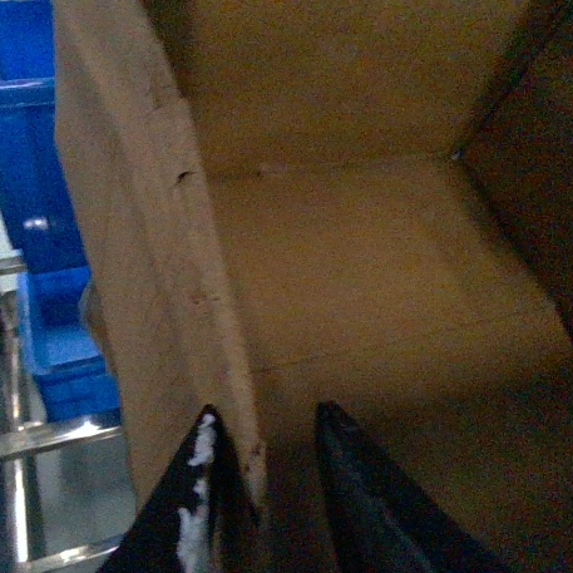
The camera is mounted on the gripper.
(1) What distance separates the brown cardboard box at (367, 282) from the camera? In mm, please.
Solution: About 320mm from the camera.
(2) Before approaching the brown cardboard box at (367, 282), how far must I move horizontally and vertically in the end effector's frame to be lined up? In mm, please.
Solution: Go 80mm to the right and 79mm down.
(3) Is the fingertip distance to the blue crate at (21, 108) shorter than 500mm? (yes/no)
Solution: yes
